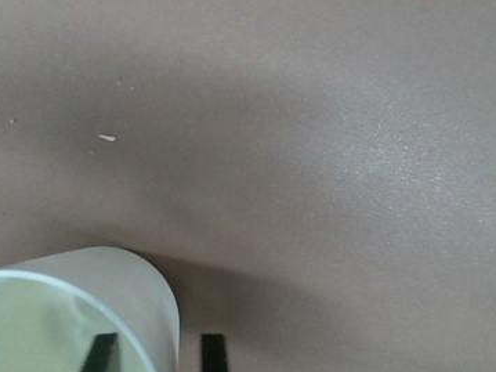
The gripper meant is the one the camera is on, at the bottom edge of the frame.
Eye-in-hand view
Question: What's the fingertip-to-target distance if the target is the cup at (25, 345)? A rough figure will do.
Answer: 2in.

